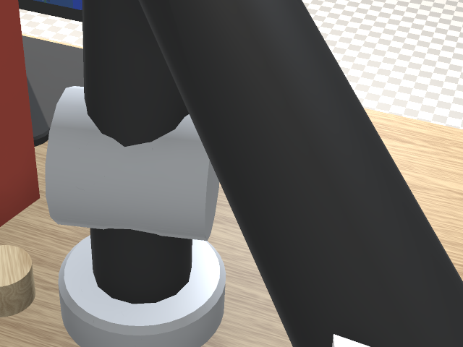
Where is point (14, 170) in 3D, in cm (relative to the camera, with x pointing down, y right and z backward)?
(-0.2, -16.1, -63.6)

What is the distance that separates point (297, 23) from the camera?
338 mm

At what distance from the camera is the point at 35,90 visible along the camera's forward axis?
31.03 inches

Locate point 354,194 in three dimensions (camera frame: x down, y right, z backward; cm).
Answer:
(0.7, 4.2, -29.3)

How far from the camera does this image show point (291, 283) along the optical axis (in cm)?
29.4

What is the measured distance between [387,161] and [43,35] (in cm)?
226.9

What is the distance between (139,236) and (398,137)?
0.339 meters

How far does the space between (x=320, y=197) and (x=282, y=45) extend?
67mm

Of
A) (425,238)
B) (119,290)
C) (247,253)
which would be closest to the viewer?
(425,238)

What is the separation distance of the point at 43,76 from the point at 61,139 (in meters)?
0.353

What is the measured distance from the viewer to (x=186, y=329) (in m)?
0.530

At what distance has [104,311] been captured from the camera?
529 millimetres

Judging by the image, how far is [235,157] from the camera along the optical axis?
0.319m

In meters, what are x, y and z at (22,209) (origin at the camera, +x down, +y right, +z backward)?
(0.028, -0.161, -0.661)

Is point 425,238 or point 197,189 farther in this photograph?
point 197,189

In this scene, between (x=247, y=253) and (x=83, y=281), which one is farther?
(x=247, y=253)

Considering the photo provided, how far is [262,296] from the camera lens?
59.7 cm

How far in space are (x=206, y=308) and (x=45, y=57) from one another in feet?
1.299

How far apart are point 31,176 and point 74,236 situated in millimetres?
60

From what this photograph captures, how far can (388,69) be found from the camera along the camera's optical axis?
7.829ft

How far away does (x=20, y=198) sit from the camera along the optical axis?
65.4cm

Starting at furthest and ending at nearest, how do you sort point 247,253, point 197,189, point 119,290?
point 247,253 → point 119,290 → point 197,189
